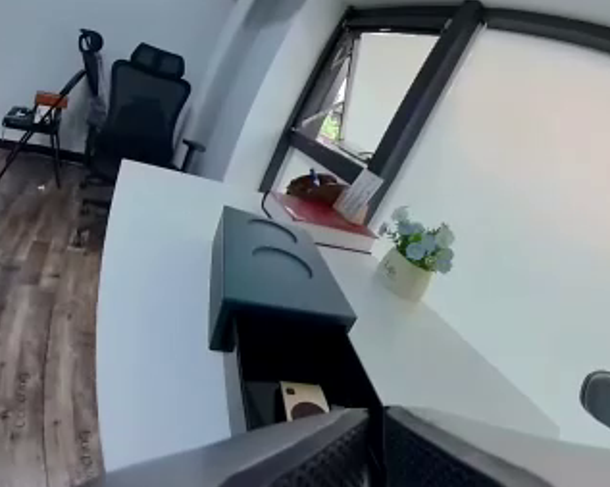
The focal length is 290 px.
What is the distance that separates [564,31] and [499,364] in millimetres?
1172

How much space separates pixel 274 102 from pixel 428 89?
39.96 inches

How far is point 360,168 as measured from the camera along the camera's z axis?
129.1 centimetres

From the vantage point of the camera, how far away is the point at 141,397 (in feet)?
0.72

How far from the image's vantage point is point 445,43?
0.97 metres

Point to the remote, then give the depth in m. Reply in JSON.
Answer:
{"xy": [305, 401], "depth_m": 0.247}

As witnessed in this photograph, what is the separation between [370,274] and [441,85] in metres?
0.89

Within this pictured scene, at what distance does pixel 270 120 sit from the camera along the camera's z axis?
1.79 metres

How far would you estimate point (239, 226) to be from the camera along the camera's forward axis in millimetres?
424

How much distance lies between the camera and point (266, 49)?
1.75 metres

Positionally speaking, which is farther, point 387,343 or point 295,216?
point 295,216

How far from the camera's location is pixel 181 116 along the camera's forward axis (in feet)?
7.25

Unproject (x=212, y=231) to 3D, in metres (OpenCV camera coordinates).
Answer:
(-0.167, -0.022, 0.534)

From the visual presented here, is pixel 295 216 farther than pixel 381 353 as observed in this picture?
Yes

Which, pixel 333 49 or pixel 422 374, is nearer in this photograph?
pixel 422 374

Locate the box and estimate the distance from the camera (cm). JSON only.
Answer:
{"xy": [264, 283], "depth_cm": 31.7}

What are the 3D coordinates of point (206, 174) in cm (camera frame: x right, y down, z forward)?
(-73.0, -50.9, 216.9)

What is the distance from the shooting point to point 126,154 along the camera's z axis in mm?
1705

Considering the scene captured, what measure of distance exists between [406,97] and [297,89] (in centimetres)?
88.0
